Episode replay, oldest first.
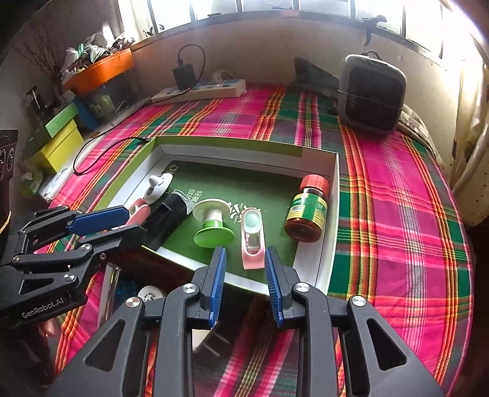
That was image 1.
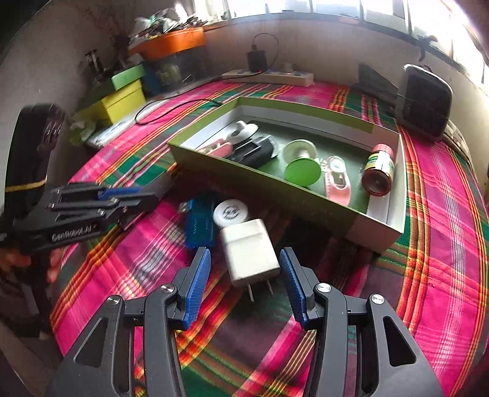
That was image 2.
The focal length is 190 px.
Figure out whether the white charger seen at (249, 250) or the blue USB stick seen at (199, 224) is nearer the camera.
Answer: The white charger
